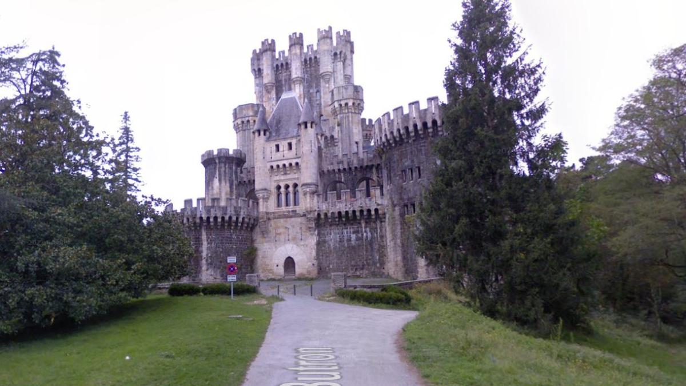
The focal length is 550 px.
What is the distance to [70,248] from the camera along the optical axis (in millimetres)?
20984

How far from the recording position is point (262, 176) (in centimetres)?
4700

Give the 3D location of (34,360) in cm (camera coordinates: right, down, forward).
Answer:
(-905, 492, 1623)

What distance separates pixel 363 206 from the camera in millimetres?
43062

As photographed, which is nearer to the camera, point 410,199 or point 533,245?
point 533,245

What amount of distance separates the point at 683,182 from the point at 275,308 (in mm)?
20481

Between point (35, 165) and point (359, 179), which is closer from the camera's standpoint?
point (35, 165)

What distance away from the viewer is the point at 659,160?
29328 millimetres

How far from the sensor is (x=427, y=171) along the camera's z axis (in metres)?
37.2

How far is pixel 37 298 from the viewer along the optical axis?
19500mm

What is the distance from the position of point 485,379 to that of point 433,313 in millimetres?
9222

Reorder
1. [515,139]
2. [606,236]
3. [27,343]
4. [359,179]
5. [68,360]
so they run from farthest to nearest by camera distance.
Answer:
1. [359,179]
2. [606,236]
3. [515,139]
4. [27,343]
5. [68,360]

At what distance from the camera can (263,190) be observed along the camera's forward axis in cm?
4684

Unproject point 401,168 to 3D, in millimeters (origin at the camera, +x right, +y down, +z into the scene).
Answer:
(4128, -1708, 39344)

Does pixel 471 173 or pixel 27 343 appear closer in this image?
pixel 27 343

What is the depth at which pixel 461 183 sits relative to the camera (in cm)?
2269

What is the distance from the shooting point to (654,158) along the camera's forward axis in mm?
29219

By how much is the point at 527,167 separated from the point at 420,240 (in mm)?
5596

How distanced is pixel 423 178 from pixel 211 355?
1014 inches

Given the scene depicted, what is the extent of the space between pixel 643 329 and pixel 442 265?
41.1 ft

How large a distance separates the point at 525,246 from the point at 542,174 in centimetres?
369

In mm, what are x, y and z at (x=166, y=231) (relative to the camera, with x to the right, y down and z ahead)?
(-8824, 1945, 27672)

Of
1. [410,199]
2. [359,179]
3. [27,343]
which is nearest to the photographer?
[27,343]
